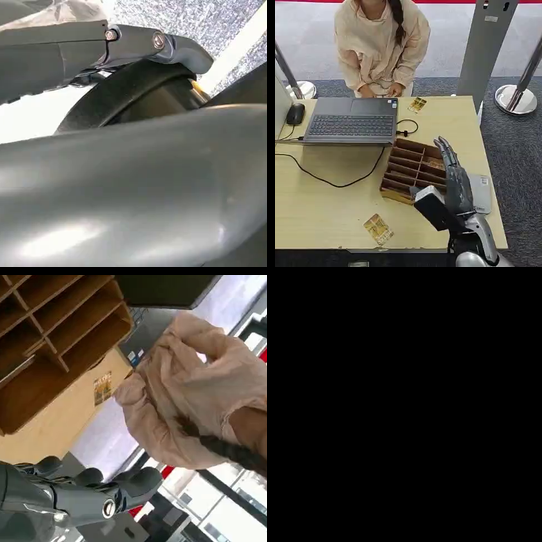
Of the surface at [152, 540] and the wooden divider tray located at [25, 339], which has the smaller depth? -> the wooden divider tray located at [25, 339]
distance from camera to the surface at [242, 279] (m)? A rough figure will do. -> approx. 2.74m
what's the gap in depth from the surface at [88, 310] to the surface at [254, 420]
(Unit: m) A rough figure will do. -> approx. 0.52m
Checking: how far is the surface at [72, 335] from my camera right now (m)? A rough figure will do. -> approx. 0.29m
